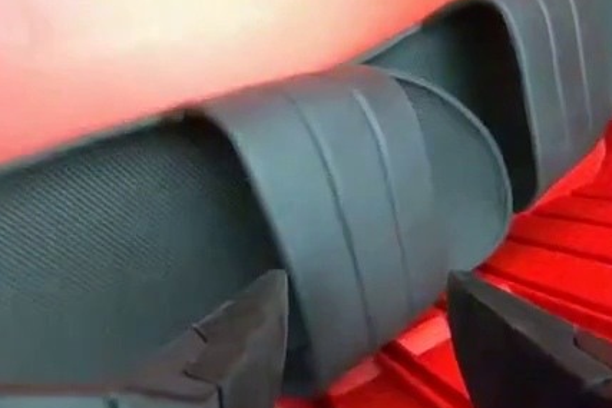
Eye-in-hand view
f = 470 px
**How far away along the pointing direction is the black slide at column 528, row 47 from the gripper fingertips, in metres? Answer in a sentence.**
The forward offset of the black slide at column 528, row 47 from the gripper's fingertips along the gripper's axis is 0.086 m.

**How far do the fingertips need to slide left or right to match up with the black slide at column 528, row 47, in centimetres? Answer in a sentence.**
Taken left-right from the claw, the black slide at column 528, row 47 is located 6.6 cm to the right.

